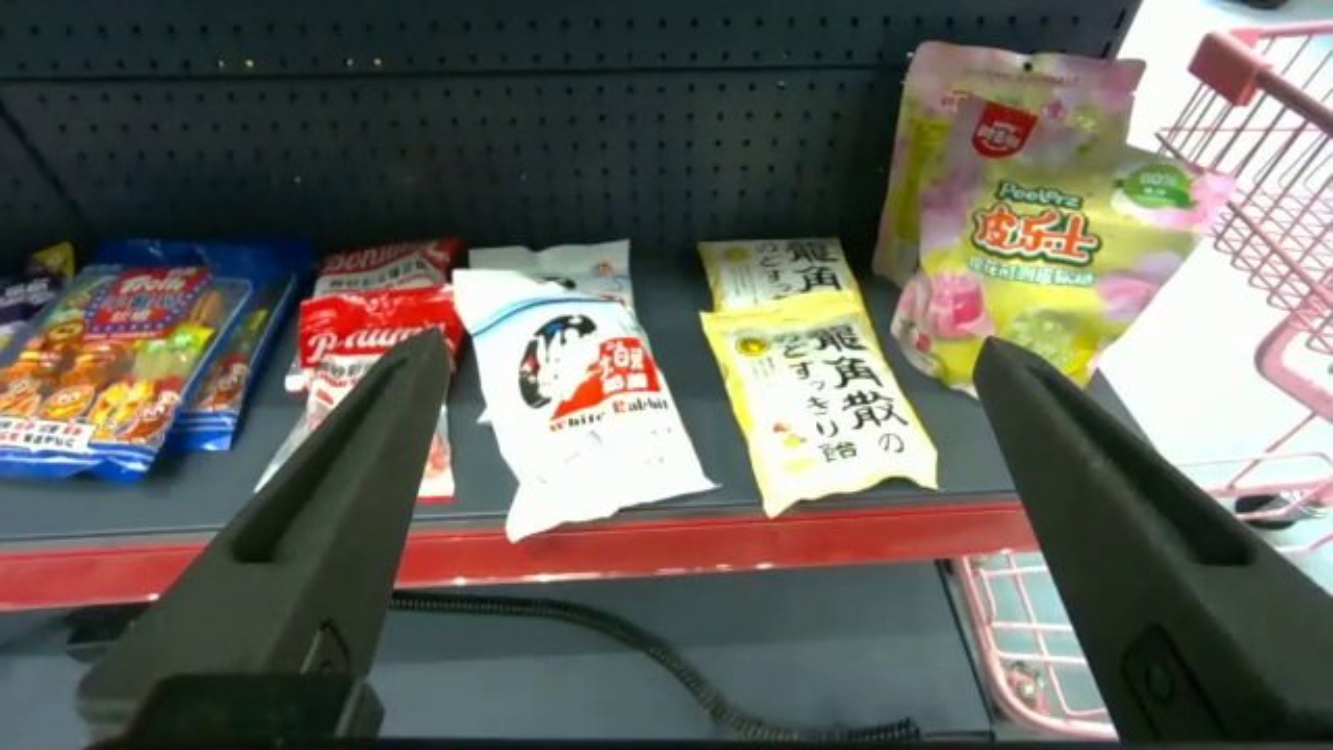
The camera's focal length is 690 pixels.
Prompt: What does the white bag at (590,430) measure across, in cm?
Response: Around 9.9cm.

